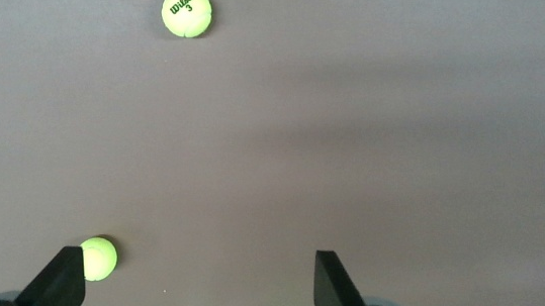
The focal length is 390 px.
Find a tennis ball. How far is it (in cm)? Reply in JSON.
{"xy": [186, 11], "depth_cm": 52.0}
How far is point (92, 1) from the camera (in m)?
0.575
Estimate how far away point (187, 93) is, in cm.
60.9
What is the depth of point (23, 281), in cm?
68.5
